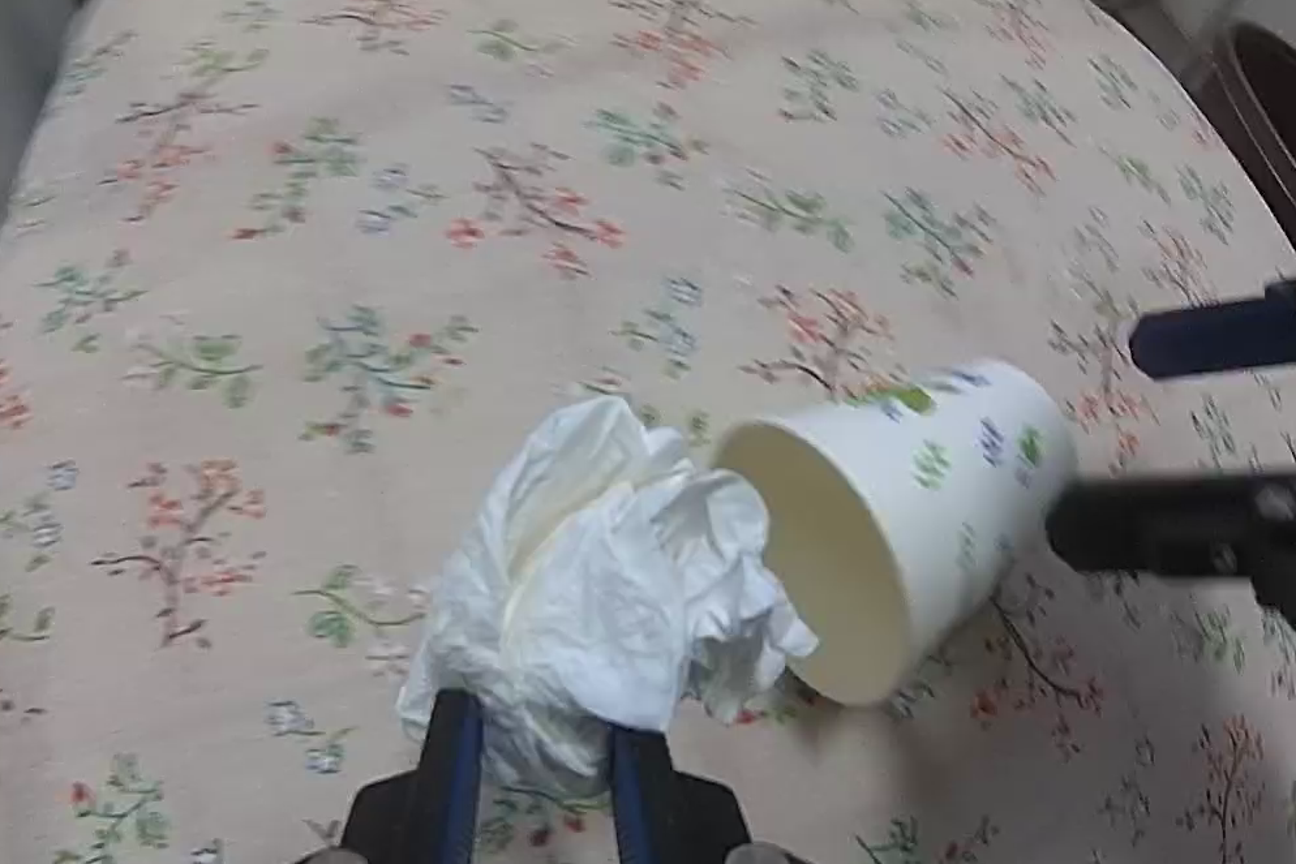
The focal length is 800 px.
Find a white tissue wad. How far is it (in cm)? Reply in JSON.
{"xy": [609, 587], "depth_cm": 11.5}
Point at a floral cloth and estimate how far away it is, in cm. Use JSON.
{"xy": [398, 158], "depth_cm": 24.7}
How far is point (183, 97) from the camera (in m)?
0.25
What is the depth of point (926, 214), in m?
0.25
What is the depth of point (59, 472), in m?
0.21
